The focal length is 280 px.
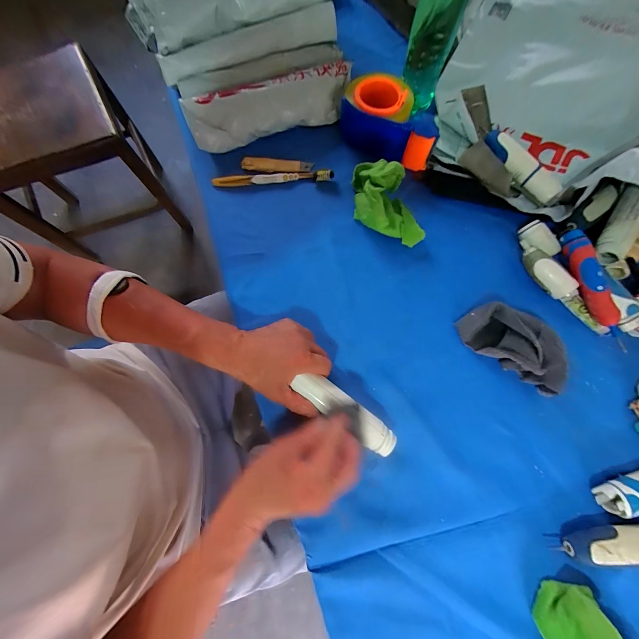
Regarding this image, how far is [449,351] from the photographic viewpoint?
363mm

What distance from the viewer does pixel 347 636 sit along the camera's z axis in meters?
0.283

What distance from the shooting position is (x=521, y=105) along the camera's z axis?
43.9cm

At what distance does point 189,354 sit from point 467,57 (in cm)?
64.9

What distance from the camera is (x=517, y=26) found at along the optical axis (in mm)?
470

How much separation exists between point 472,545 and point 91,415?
43.1 centimetres

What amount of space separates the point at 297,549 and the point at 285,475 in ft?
0.793

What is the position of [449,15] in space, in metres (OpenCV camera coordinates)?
(0.167, -0.389, 0.362)

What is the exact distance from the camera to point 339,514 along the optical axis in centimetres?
31.8

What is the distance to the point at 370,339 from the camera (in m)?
0.367

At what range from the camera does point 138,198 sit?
115.4 centimetres

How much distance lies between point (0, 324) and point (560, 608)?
0.599 m

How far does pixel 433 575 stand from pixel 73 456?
0.380 m

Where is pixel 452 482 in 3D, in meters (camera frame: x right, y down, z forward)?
(0.154, 0.190, 0.320)

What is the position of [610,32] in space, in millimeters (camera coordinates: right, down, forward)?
(459, -451, 440)

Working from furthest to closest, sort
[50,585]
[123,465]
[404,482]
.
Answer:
[404,482] → [123,465] → [50,585]

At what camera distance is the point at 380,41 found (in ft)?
1.754

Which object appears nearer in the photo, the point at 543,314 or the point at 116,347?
the point at 543,314

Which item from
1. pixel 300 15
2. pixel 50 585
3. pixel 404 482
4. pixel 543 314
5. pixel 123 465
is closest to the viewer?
pixel 50 585

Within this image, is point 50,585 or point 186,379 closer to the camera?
point 50,585

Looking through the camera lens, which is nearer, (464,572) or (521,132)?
(464,572)

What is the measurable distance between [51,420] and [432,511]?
39.4 centimetres

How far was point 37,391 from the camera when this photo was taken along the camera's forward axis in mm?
253
